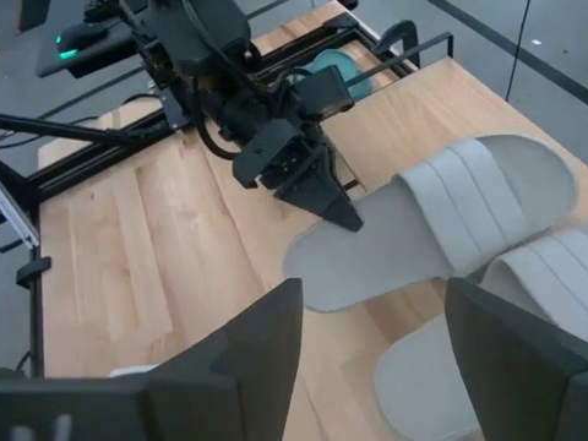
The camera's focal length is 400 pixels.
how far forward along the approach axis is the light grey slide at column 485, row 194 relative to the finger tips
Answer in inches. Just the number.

8.2

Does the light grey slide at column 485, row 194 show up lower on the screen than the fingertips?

No.

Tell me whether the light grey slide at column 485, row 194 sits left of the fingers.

No.

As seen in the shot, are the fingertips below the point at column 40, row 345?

No.

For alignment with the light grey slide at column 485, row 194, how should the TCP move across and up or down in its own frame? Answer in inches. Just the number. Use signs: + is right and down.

(4.0, 1.3)

